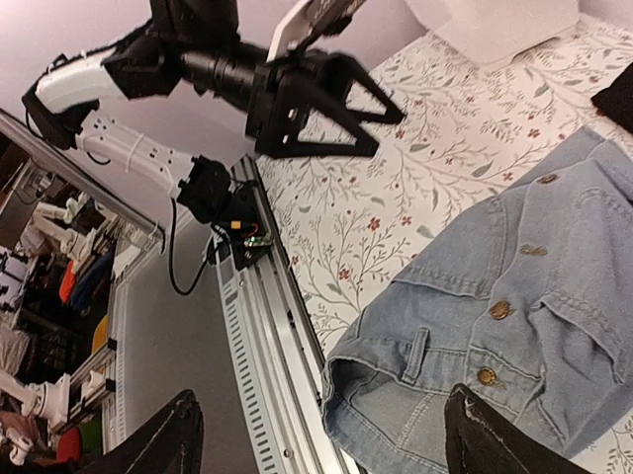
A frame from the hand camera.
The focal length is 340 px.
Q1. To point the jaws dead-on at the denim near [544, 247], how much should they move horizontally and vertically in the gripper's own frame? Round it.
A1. right by 20cm, down by 3cm

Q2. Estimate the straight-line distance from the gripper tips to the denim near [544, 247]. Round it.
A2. 26cm

